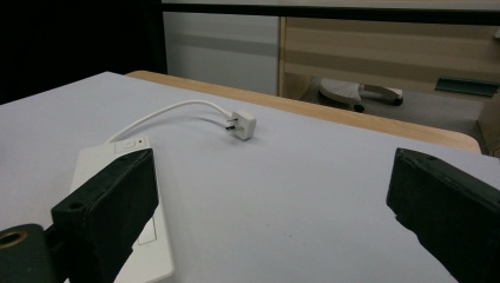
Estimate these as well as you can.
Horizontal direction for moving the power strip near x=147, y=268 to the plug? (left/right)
right
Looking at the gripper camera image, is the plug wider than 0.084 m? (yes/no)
no
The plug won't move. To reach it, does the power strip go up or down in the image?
up
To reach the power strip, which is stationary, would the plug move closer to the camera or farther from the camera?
closer
